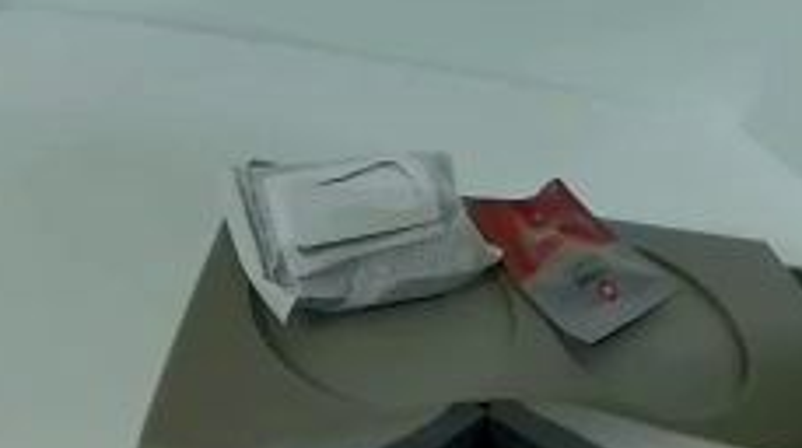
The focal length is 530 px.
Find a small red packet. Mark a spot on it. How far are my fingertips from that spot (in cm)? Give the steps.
Where the fingertips would meet: at (516, 392), depth: about 11.0 cm
Small red packet: at (593, 285), depth: about 18.2 cm
Ahead = object depth - fingertip depth = 18.2 - 11.0 = 7.2 cm
Right of the fingertips: about 3.2 cm
Down from the fingertips: about -0.5 cm
Distance = sqrt(ahead^2 + right^2 + down^2) = sqrt(7.2^2 + 3.2^2 + (-0.5)^2) = 7.9 cm
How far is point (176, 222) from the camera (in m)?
0.235
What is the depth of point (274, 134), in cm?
32.4
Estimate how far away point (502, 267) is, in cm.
17.7
